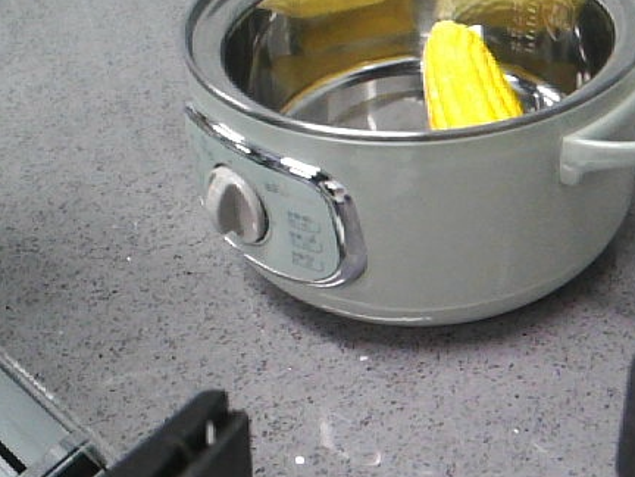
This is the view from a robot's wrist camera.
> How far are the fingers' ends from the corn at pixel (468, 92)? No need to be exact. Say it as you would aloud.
Thirty centimetres.
